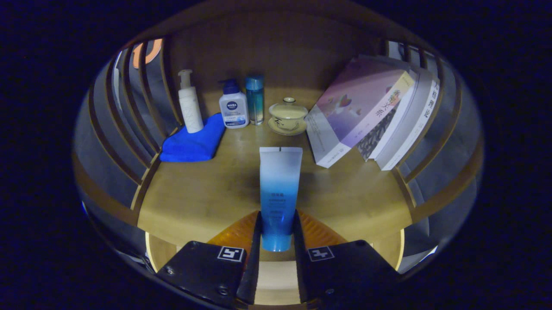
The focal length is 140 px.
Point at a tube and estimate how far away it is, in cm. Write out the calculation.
Position in the image: (279, 189)
Endpoints: (260, 199), (296, 199)
Apparent size = 296 − 260 = 36 px
Physical size ≈ 3.2 cm
Depth = focal length × physical size / apparent size = 140 × 3.2 / 36 = 12.4 cm
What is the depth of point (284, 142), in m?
0.284
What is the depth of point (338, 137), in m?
0.198
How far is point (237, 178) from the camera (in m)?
0.216
